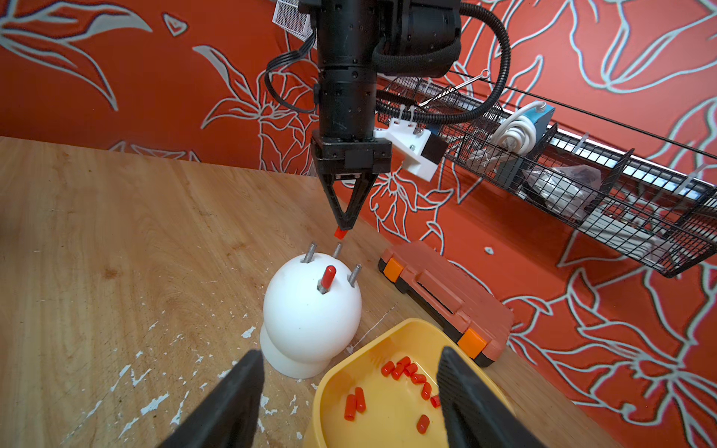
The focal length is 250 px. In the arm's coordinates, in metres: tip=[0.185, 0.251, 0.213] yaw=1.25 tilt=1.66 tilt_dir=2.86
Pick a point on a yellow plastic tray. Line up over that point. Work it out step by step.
Yellow plastic tray: at (384, 426)
Where the gripper would land: below the image
Offset right in the image ≈ 0.128 m
Offset up in the image ≈ 0.118 m
Image right, in the arm's axes = (cos(yaw), sin(yaw)) = (cos(1.25), sin(1.25)) = (0.315, 0.949)
Image up, in the arm's axes = (-sin(yaw), cos(yaw)) = (-0.949, 0.315)
Move = offset right * image right + offset up * image up = 0.128 * (0.315, 0.949) + 0.118 * (-0.949, 0.315) = (-0.072, 0.159) m
Target = tip + move = (0.185, 0.251) + (-0.072, 0.159) = (0.113, 0.410) m
Length of the move = sqrt((-0.072)^2 + 0.159^2) = 0.175 m
Already lined up (within 0.02 m)? 0.175 >= 0.02, so no
